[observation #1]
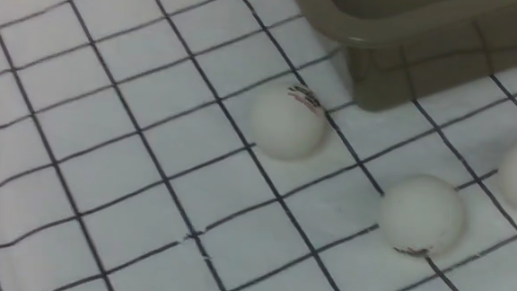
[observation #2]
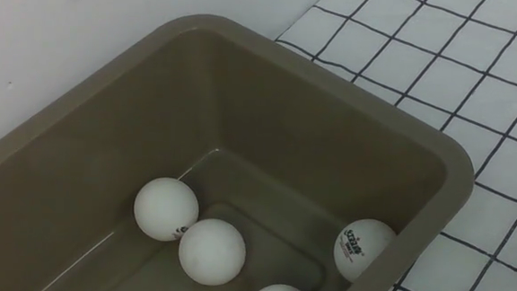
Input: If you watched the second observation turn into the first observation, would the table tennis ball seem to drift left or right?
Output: right
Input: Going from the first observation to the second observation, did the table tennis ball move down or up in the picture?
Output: down
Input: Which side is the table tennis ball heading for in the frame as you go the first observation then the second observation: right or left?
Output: left
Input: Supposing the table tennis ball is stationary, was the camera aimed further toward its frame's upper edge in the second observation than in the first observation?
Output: yes
